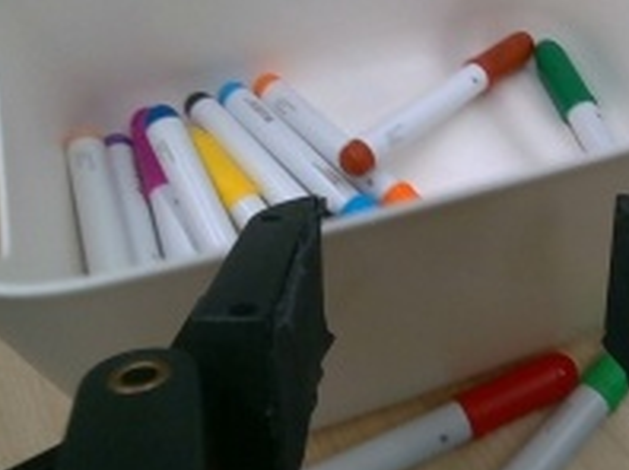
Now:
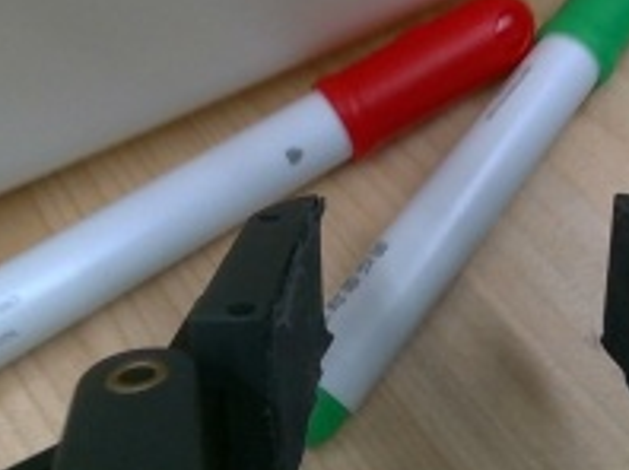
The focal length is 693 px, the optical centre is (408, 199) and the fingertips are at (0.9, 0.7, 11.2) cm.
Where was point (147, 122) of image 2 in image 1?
[365, 407]
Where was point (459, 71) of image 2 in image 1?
[535, 396]
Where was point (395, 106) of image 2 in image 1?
[499, 413]
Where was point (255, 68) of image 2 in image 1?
[423, 381]
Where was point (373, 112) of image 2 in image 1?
[486, 416]
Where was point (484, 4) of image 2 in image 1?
[549, 360]
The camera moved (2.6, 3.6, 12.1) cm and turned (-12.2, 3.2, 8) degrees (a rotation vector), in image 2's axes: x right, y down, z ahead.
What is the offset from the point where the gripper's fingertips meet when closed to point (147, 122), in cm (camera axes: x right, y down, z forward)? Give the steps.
Same point in image 1: (365, 407)
Lens distortion: small
With the camera's turn undone = (365, 407) rotated by (12.2, -3.2, -8) degrees = (347, 261)
Disparity in x = 347 - 147 = 200 px
Pixels from centre = 347 - 408 = -61 px
Depth = (focal length * move right - pixels from centre * move ahead) / disparity = (693 * 2.6 - (-61) * 12.1) / 200 = (1801.8 - (-738.1)) / 200 = 2539.9 / 200 = 12.7 cm
Right of the camera = (x - centre x) * depth / focal length = (147 - 408) * 12.7 / 693 = -4.8 cm
Down from the camera = (y - centre y) * depth / focal length = (122 - 199) * 12.7 / 693 = -1.4 cm
Offset = (right, down, depth) - fingertips = (-4.8, -1.4, 12.7) - (0.9, 0.7, 11.2) = (-5.7, -2.1, 1.5) cm
Between the fingers? no
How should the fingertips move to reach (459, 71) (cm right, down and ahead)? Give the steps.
Same point in image 1: (535, 396)
Lens distortion: small
With the camera's turn undone = (535, 396) rotated by (12.2, -3.2, -8) degrees = (507, 227)
Disparity in y = 227 - 71 = 156 px
Pixels from centre = 227 - 199 = 28 px
Depth = (focal length * move down - pixels from centre * move ahead) / disparity = (693 * 3.6 - 28 * 12.1) / 156 = (2494.8 - 338.8) / 156 = 2156 / 156 = 13.8 cm
Right of the camera = (x - centre x) * depth / focal length = (459 - 408) * 13.8 / 693 = 1.0 cm
Down from the camera = (y - centre y) * depth / focal length = (71 - 199) * 13.8 / 693 = -2.5 cm
Offset = (right, down, depth) - fingertips = (1.0, -2.5, 13.8) - (0.9, 0.7, 11.2) = (0.1, -3.2, 2.6) cm
Between the fingers? no
